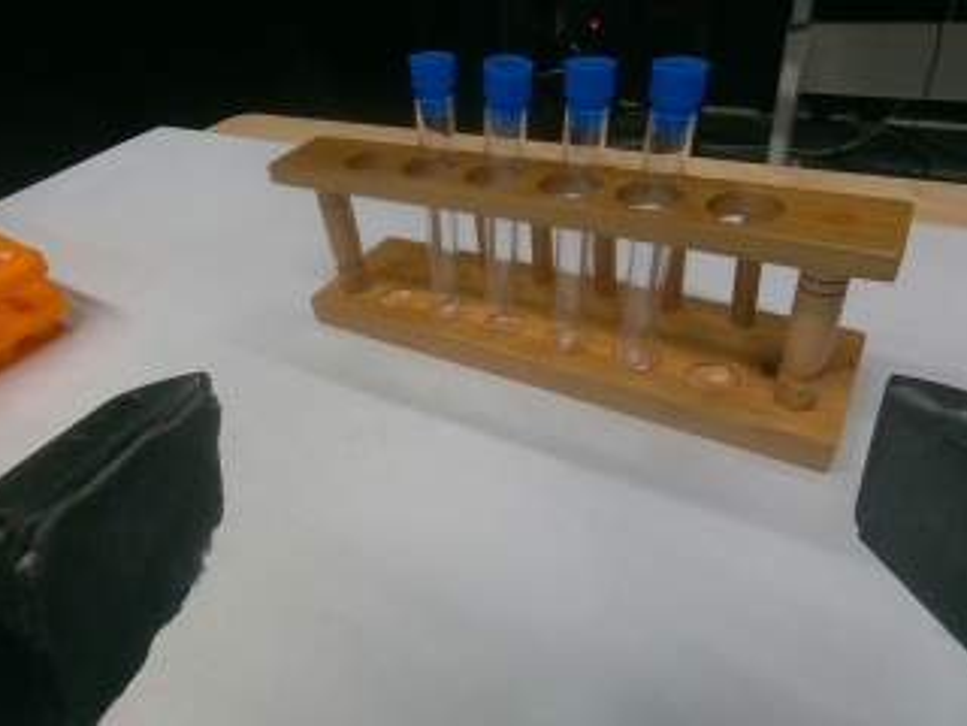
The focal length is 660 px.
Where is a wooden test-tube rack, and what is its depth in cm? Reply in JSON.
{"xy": [750, 382], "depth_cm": 24.5}
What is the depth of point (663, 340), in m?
0.271
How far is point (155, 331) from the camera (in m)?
0.353
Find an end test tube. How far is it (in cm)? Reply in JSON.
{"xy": [678, 74], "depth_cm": 19.1}
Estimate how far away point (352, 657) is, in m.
0.196
